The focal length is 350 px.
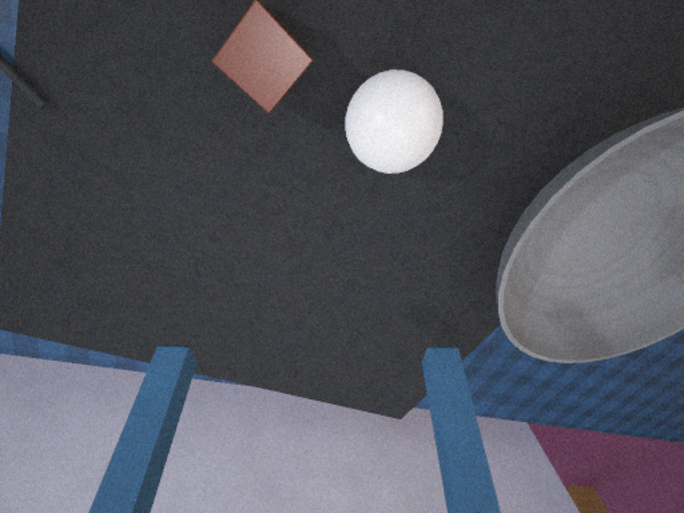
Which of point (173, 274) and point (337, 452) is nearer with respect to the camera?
point (173, 274)

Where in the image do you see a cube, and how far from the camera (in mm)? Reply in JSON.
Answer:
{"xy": [262, 56], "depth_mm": 130}

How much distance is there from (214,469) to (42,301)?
379 mm

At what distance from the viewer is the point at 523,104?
17.9 cm

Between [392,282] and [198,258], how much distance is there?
0.124m

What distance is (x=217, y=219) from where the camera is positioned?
19.4cm

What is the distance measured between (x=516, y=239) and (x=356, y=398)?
0.660 feet

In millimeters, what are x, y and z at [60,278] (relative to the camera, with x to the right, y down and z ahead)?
(-164, 13, 202)

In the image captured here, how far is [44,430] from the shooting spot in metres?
0.441

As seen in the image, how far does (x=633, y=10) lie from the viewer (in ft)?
0.526

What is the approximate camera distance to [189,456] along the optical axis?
479 mm

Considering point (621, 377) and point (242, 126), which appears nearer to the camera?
point (242, 126)

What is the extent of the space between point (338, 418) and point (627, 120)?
0.583 metres

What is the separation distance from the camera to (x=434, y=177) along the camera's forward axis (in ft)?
0.641

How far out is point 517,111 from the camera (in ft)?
0.592

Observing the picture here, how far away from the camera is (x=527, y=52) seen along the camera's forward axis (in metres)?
0.165

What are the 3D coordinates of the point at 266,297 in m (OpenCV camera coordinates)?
(-0.050, 0.027, 0.229)

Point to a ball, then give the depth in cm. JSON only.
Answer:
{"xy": [394, 120], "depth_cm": 13.5}

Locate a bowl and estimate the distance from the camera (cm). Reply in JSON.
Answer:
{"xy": [601, 250], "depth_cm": 23.7}

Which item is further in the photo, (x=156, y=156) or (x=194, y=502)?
(x=194, y=502)
